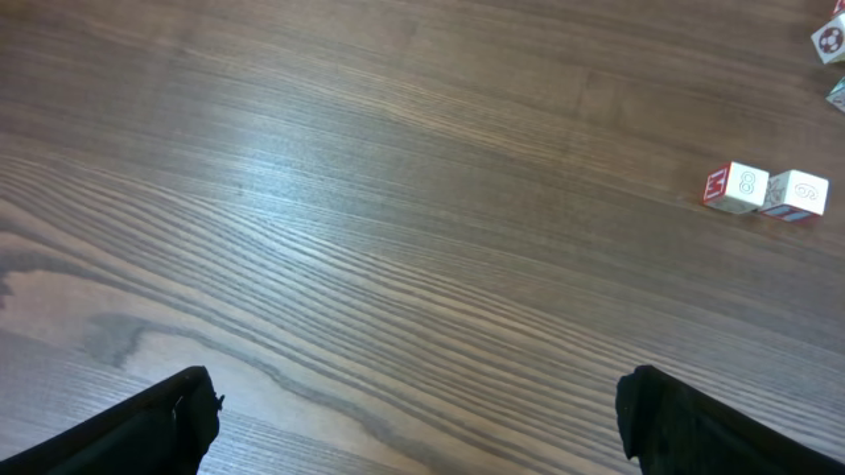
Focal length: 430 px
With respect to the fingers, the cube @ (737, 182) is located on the right.
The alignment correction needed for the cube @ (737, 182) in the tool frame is 24.7 cm right and 3.5 cm down.
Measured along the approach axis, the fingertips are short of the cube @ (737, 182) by 24.9 cm.
